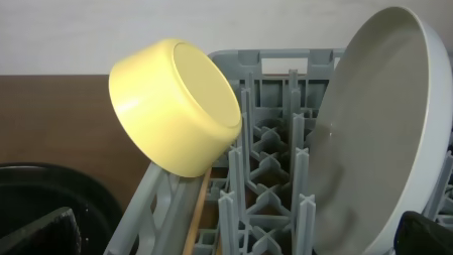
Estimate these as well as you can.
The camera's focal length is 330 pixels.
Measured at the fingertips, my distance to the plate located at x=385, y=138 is 17.9 centimeters.
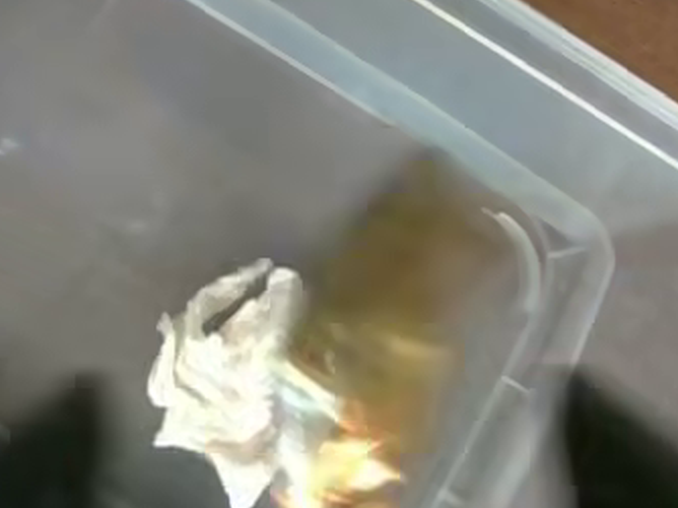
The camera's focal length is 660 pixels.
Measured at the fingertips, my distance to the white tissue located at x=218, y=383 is 12.4 centimeters.
